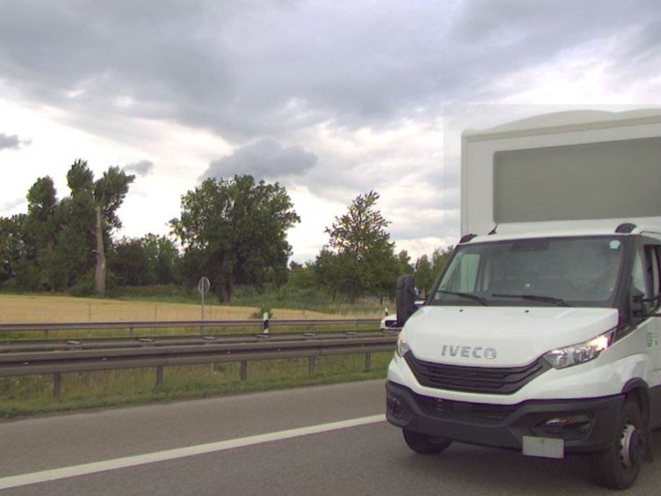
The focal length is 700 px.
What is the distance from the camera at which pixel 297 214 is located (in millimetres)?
80283

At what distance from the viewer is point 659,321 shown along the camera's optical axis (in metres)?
6.90

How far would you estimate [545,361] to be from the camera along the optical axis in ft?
20.4

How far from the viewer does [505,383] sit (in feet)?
20.7

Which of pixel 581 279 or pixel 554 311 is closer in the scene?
pixel 554 311

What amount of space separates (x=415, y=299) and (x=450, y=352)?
1610 millimetres

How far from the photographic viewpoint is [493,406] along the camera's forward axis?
647cm

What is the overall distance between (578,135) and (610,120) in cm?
33

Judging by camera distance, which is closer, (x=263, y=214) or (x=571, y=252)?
(x=571, y=252)

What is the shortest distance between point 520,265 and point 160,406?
5.02 meters

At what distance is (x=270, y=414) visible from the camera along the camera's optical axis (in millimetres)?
9322

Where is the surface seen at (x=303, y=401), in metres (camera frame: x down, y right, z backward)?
(2.23, -0.43, -10.69)

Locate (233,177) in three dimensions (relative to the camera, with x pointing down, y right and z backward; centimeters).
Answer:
(-759, -1080, -7836)

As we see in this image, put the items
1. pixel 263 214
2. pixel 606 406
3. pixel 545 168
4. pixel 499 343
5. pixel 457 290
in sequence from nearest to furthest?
1. pixel 606 406
2. pixel 499 343
3. pixel 457 290
4. pixel 545 168
5. pixel 263 214

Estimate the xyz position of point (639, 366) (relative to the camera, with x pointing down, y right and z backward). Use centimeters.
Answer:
(94, 245, -633)

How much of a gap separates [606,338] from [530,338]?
0.63 meters

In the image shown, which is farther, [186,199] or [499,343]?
[186,199]

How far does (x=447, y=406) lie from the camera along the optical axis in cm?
658

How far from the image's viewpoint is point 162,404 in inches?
387

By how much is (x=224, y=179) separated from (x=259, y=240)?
8819 millimetres

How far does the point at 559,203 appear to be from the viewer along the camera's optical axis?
857cm

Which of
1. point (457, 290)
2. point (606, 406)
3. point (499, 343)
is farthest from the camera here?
point (457, 290)

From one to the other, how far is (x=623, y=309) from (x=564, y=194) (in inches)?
88.4
